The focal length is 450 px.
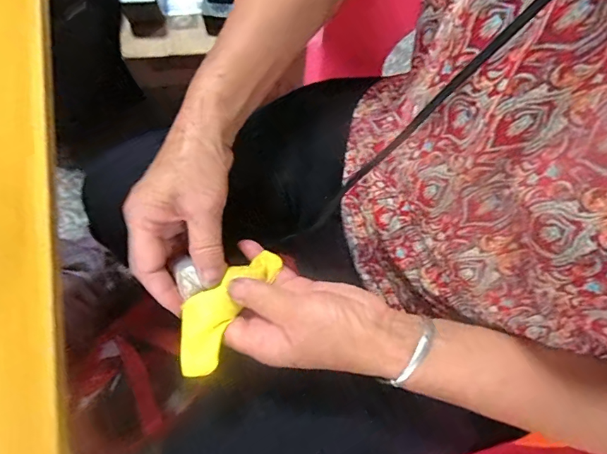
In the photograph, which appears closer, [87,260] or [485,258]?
[485,258]

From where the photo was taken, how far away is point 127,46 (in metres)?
0.643

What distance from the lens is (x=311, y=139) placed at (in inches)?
17.62

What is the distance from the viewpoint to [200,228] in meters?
0.302

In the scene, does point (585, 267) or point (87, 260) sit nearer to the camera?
point (585, 267)

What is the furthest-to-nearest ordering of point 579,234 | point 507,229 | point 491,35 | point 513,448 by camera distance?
point 513,448
point 507,229
point 491,35
point 579,234

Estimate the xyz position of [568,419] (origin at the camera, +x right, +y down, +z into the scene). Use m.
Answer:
(0.171, 0.124, 0.287)

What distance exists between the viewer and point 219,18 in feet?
2.095

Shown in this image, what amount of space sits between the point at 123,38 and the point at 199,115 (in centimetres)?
44.1

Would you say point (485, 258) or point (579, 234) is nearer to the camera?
point (579, 234)

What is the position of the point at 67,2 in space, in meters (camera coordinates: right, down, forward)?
(-0.306, -0.292, 0.578)

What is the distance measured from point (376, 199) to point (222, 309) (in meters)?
0.152

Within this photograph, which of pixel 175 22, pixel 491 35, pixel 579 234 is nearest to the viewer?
pixel 579 234

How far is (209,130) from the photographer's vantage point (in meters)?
0.306

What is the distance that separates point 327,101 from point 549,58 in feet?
0.894

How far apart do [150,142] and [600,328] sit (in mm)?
629

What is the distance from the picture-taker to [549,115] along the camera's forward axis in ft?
0.716

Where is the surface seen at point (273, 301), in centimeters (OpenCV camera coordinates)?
(-2.0, 5.0, 30.1)

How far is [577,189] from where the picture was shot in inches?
8.08

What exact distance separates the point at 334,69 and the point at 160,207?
1.135 feet

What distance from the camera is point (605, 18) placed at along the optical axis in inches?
7.17

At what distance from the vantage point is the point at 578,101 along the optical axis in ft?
0.671

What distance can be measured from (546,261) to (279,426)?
2.607 ft
